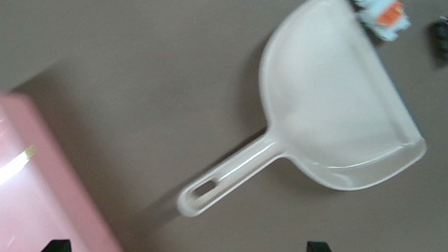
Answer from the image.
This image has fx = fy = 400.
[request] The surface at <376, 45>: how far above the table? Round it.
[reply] Approx. 0 in
